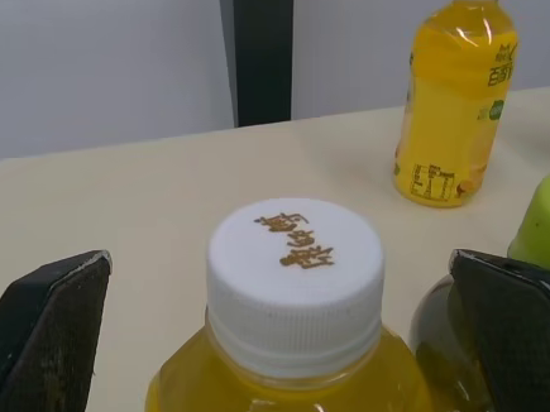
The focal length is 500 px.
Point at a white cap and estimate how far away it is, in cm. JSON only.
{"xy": [296, 266], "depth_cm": 7.6}
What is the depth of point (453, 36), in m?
0.299
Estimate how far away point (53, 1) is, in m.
0.514
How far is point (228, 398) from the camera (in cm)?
9.0
